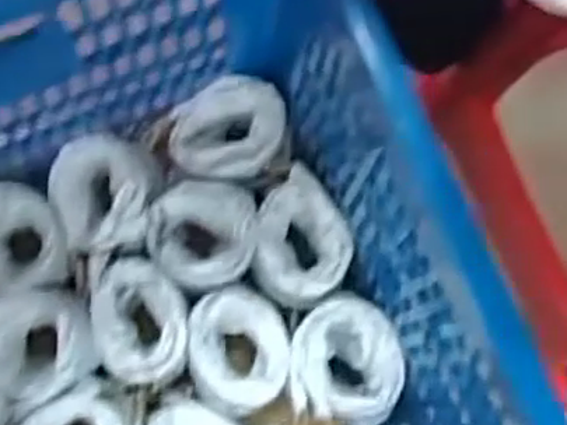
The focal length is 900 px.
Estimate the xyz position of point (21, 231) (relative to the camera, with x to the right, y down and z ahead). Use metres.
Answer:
(-0.257, 0.019, 0.879)

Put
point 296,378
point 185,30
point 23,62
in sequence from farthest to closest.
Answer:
point 296,378
point 185,30
point 23,62

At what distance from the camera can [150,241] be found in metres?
0.832

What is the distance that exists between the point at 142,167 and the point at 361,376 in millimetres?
280

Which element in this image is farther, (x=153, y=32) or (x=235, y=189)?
(x=235, y=189)

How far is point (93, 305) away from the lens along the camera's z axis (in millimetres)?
810

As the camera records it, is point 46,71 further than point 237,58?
No

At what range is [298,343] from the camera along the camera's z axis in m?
0.808

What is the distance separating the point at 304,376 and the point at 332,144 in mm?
210

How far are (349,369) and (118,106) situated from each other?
325 mm

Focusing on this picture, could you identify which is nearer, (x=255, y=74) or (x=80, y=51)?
(x=80, y=51)

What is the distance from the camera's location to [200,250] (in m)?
0.863

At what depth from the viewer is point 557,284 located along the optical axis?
0.817 meters

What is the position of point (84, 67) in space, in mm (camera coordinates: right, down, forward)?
(-155, -113, 698)

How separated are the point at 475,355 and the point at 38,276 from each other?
42.5cm

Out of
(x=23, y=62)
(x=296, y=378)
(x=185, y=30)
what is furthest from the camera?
(x=296, y=378)

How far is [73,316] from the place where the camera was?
812 mm

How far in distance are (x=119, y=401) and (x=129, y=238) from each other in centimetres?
14.7

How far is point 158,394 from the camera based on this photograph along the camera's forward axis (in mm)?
860

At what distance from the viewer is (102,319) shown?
0.794m

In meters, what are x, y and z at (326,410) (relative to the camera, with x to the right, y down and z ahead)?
(0.038, 0.172, 0.793)

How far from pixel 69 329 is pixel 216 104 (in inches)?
9.96

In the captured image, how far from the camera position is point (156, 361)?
78.9 cm
